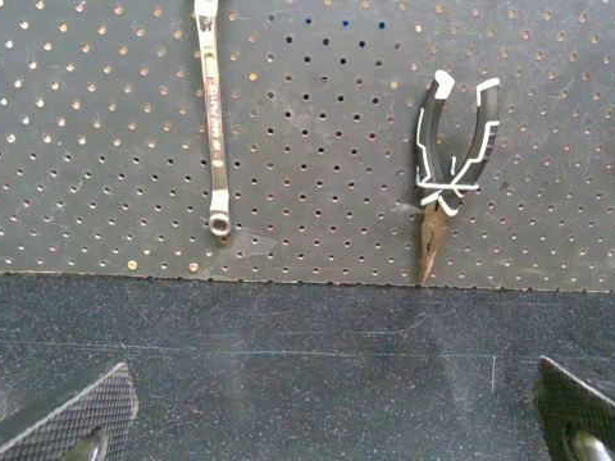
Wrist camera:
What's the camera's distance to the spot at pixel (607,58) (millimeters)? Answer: 292 mm
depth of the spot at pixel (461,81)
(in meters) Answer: 0.300 m
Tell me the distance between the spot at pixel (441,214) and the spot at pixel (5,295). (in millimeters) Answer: 354 mm
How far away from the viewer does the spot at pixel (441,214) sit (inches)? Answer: 12.5 in
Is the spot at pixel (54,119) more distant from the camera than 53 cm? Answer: no
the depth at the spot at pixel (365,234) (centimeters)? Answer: 34.8 cm
